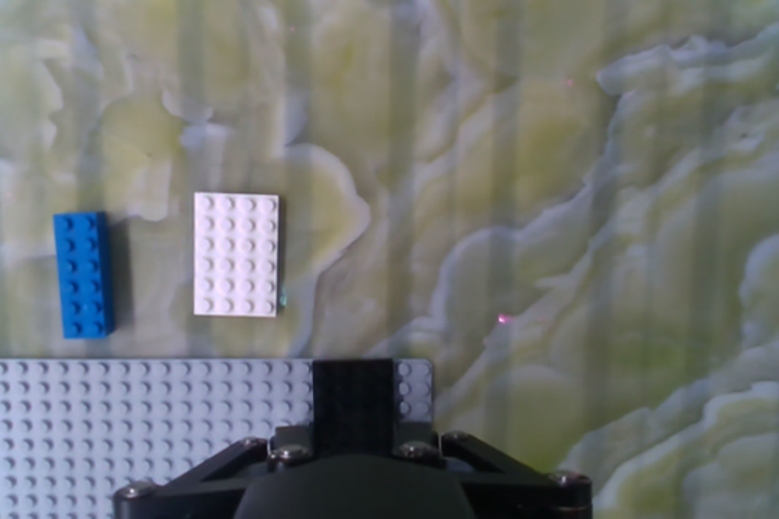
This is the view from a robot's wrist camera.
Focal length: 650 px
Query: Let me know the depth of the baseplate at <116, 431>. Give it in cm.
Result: 26.2
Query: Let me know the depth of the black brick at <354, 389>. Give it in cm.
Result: 25.0
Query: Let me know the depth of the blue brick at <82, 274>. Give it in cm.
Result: 24.5
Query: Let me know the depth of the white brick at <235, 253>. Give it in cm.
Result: 25.1
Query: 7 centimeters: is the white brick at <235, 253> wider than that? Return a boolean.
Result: false
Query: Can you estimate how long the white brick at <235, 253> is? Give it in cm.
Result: 4.8
